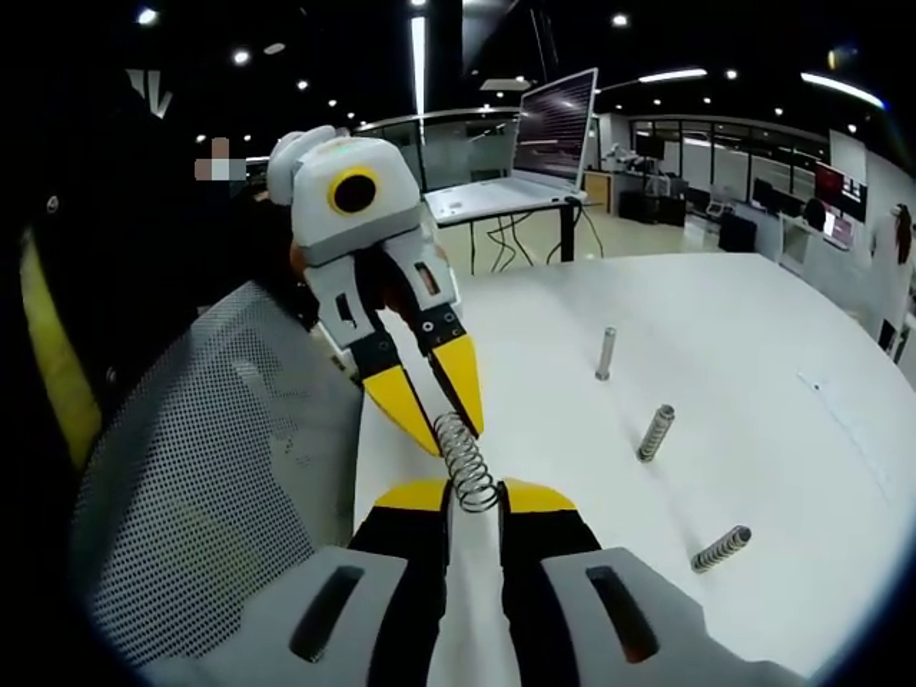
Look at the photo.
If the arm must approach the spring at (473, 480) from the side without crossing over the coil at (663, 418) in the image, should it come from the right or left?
Left
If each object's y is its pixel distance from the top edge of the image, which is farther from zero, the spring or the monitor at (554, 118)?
The spring
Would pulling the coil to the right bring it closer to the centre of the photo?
No
